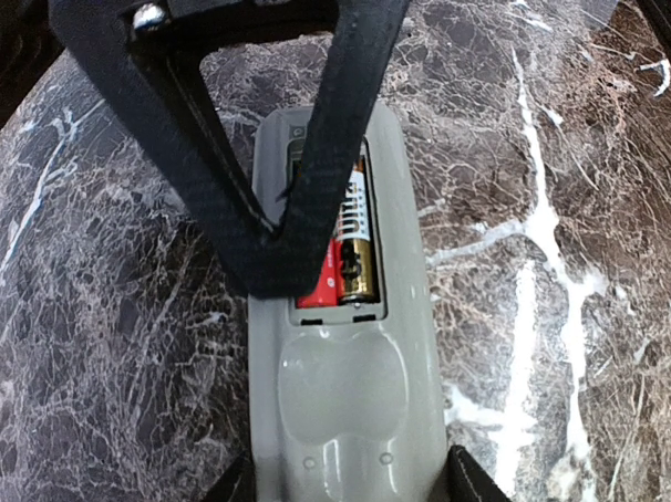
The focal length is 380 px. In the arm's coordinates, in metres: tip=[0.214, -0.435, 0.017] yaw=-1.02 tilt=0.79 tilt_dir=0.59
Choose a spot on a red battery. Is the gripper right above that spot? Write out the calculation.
Red battery: at (323, 297)
Where the gripper would land: (354, 468)
Offset right in the picture ≈ -0.006 m
Offset up in the picture ≈ 0.044 m
Picture right, in the arm's axes = (cos(yaw), sin(yaw)) = (cos(-1.02), sin(-1.02)) = (0.523, -0.852)
Picture up, in the arm's axes = (-sin(yaw), cos(yaw)) = (0.852, 0.523)
Move = offset right · picture right + offset up · picture up = -0.006 · (0.523, -0.852) + 0.044 · (0.852, 0.523) = (0.034, 0.028) m
Target = tip + move = (0.214, -0.435) + (0.034, 0.028) = (0.248, -0.407) m
Length of the move = √(0.034² + 0.028²) = 0.044 m
Lined up (within 0.02 m)? 0.044 ≥ 0.02, so no
